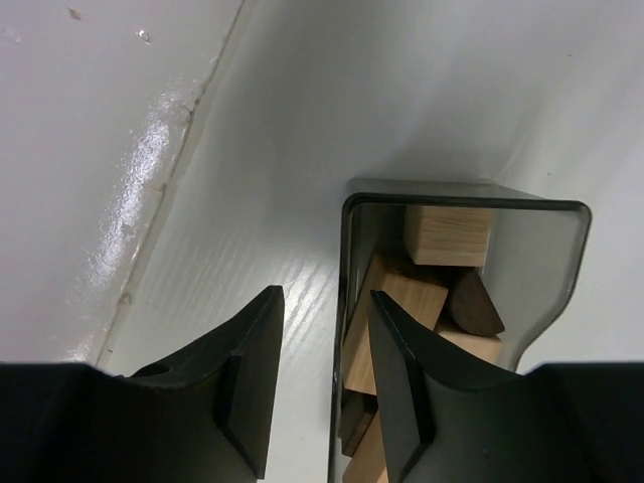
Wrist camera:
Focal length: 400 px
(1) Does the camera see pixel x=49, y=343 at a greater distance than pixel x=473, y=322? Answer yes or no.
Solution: yes
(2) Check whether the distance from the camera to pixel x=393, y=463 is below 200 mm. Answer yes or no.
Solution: yes
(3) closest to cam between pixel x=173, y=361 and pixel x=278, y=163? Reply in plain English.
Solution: Going with pixel x=173, y=361.
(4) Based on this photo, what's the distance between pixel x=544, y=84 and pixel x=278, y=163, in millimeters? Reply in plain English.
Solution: Straight line: 123 mm.
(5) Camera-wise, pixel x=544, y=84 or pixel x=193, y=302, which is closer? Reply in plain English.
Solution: Pixel x=544, y=84, by the look of it.
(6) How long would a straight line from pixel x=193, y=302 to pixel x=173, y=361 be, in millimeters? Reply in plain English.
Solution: Around 123 mm, point to point.
